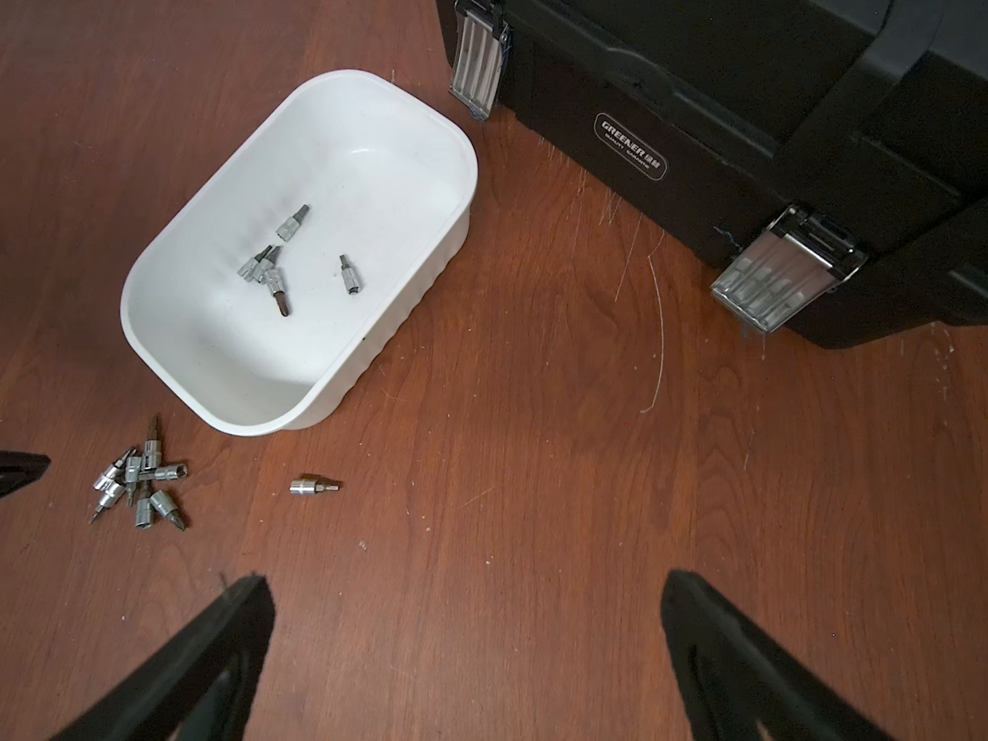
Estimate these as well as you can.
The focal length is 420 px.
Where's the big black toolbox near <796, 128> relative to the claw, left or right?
right

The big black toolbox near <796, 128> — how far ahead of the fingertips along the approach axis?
6.4 in

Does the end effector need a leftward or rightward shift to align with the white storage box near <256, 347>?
left

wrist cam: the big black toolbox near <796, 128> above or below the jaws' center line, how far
up: 3.7 in

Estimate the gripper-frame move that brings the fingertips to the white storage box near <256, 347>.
left: 6.7 in / down: 1.8 in / forward: 9.1 in

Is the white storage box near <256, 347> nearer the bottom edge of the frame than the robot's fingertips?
no

